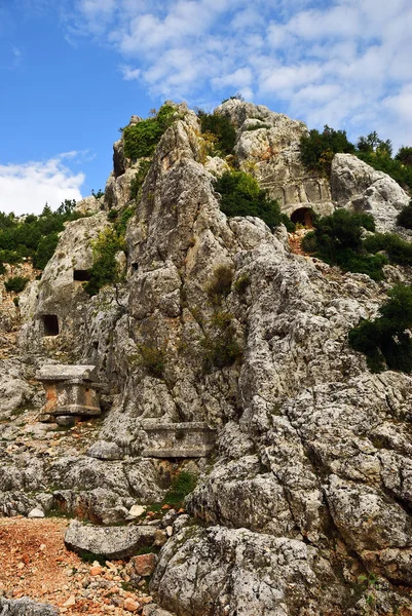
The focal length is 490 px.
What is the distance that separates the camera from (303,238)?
2898 centimetres

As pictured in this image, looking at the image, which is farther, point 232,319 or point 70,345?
point 70,345

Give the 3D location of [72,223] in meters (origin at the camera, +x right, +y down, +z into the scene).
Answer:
(-9.77, -6.20, 35.88)

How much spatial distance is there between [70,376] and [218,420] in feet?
25.2

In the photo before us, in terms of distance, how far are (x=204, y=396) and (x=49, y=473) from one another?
6.03m

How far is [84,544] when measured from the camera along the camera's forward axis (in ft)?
41.2

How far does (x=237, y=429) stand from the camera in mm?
15195

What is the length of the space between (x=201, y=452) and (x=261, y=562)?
21.7 feet

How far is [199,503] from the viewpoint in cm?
1284

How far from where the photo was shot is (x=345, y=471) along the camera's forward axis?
1112 cm

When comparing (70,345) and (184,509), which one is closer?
(184,509)

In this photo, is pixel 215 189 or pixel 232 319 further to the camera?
pixel 215 189

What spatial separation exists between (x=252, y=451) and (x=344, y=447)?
2.76 meters

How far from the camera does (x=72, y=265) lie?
32.4 m

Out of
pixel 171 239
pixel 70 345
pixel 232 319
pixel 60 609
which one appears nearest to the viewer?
pixel 60 609

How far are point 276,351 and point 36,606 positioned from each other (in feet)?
29.9

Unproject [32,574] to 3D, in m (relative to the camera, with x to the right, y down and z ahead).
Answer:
(-4.07, 6.26, 11.51)

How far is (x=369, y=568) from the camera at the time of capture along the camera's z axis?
9.88m

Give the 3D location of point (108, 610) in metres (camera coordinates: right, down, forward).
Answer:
(-2.04, 6.32, 10.24)

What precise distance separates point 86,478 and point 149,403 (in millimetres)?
4198

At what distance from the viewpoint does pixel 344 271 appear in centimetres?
2470

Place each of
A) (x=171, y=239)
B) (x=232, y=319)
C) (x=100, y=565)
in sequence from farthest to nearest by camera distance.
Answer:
(x=171, y=239)
(x=232, y=319)
(x=100, y=565)

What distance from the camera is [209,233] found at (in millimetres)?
22219
